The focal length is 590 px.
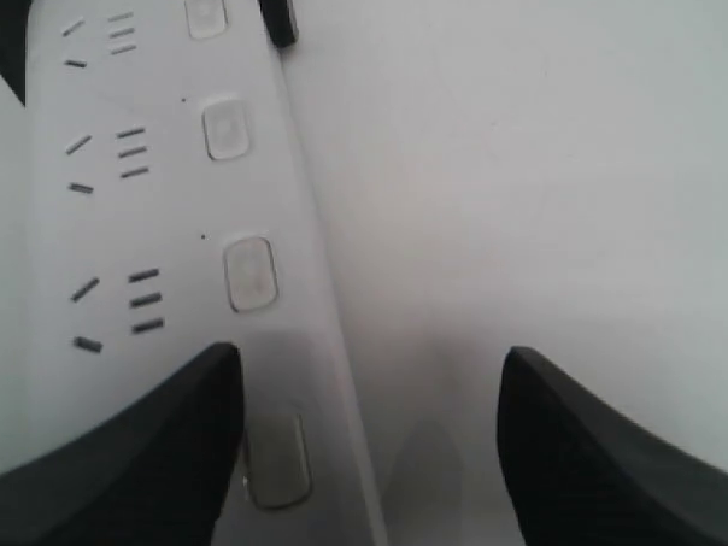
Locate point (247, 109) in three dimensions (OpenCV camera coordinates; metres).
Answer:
(-0.032, -0.045, 0.161)

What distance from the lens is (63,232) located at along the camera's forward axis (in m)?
0.151

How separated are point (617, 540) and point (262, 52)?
0.147 meters

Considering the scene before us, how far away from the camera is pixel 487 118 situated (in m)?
0.182

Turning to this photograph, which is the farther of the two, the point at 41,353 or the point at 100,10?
the point at 100,10

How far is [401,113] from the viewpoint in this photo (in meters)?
0.186

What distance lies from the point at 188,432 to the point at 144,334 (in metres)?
0.055

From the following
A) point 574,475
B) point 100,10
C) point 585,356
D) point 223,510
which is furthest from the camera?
point 100,10

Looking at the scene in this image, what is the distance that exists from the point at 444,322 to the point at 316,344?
1.61 inches

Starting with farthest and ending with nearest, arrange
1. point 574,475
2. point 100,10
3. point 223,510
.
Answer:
1. point 100,10
2. point 223,510
3. point 574,475

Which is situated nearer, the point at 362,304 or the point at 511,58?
the point at 362,304

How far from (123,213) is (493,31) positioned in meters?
0.129

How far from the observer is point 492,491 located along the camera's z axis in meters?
0.144

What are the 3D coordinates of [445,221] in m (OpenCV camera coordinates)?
(0.024, -0.015, 0.171)

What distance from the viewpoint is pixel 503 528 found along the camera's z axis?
0.141 m

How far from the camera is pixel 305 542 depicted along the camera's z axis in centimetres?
11.9

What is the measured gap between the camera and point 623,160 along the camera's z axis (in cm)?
17.1

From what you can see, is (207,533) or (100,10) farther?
(100,10)

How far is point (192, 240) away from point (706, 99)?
152 mm

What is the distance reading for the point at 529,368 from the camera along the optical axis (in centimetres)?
10.6

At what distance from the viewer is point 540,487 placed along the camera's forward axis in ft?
0.325

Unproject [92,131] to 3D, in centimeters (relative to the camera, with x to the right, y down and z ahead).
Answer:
(-7.4, -3.8, 16.1)

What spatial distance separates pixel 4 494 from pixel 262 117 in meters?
0.116
